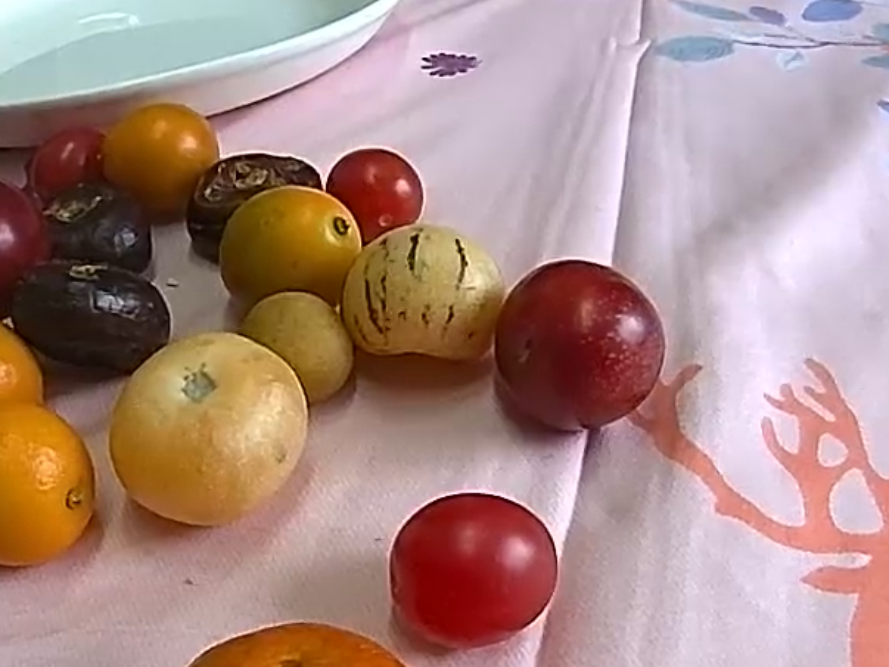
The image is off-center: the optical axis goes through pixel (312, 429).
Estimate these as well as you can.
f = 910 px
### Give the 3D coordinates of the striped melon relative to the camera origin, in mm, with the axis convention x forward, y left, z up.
206, -23, 35

